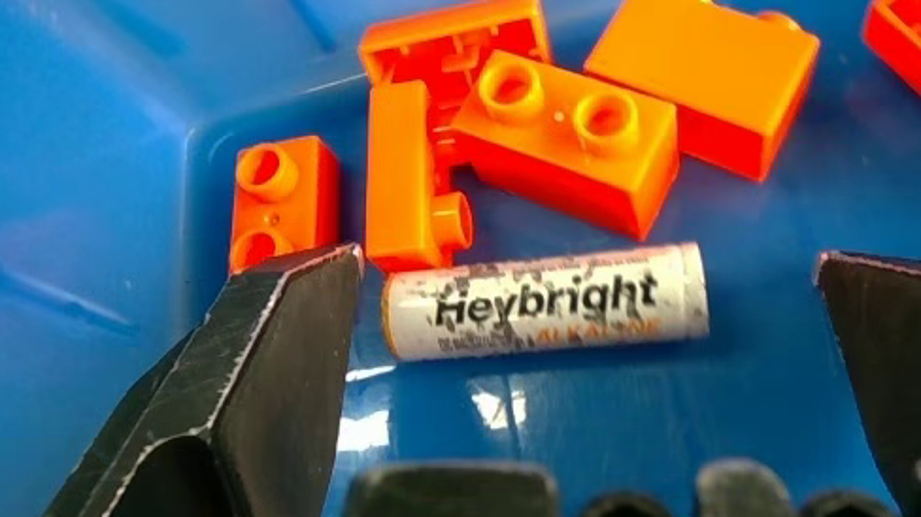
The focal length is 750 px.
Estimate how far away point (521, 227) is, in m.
0.140
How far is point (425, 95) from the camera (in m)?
0.135
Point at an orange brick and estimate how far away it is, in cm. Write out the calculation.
Pixel: (561, 138)
Edges: (463, 107), (674, 177)
Span in the image = sqrt((674 - 463)**2 + (177 - 107)**2) = 222 px
True span ~ 3.9 cm
Depth = focal length * true span / span in the image = 750 * 3.9 / 222 = 13.2 cm
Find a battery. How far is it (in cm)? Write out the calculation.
Pixel: (646, 293)
Edges: (382, 321), (705, 289)
Span in the image = sqrt((705 - 382)**2 + (321 - 289)**2) = 325 px
True span ~ 5.4 cm
Depth = focal length * true span / span in the image = 750 * 5.4 / 325 = 12.5 cm
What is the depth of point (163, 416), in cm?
6.1
